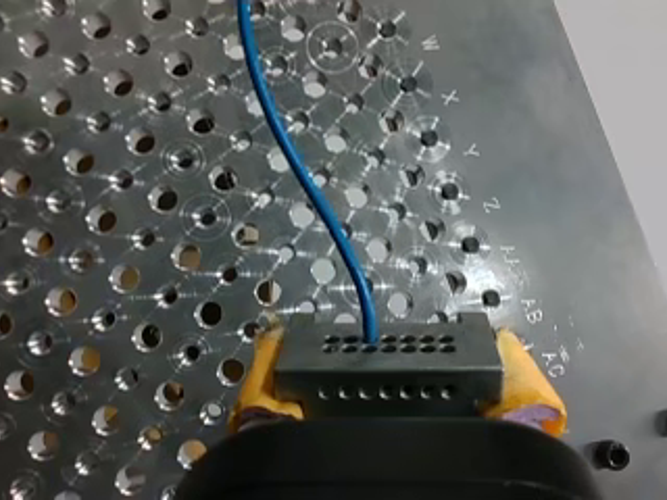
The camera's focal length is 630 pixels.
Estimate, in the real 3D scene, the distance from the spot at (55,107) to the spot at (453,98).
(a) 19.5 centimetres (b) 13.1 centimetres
b
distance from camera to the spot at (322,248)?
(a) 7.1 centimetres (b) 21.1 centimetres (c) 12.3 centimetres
b
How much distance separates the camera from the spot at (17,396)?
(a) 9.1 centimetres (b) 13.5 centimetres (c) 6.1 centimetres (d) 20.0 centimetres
d
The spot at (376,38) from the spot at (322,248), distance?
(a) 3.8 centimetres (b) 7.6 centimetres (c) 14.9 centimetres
b
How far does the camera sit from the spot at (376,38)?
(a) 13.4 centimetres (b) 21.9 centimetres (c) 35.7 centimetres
b
